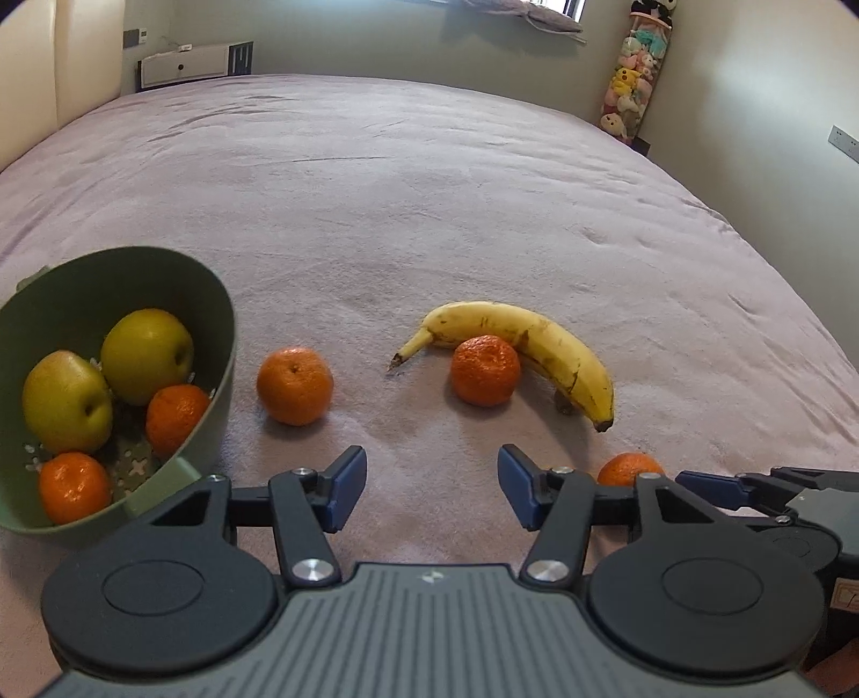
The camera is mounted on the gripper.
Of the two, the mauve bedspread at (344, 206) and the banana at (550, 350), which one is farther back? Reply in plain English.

I think the mauve bedspread.

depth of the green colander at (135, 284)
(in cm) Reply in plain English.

Maybe 21 centimeters.

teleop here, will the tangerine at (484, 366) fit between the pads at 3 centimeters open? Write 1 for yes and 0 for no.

0

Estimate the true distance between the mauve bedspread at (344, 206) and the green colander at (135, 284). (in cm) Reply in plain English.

It's about 27 centimeters.

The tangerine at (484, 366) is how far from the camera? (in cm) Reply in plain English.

It's about 25 centimeters away.

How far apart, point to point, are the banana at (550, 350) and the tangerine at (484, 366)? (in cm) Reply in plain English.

They're about 5 centimeters apart.

